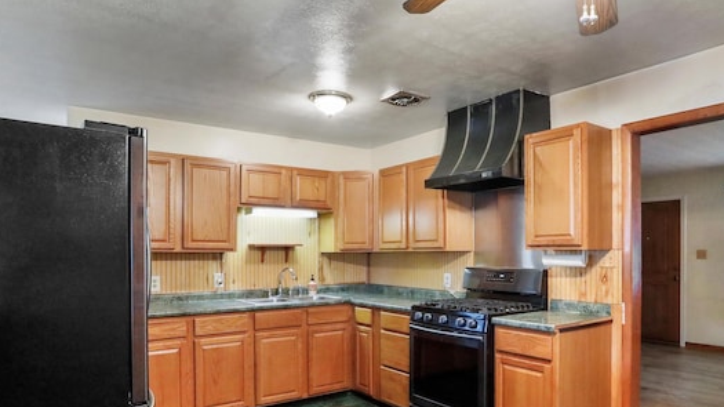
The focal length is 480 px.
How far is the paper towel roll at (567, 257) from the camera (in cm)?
339.1
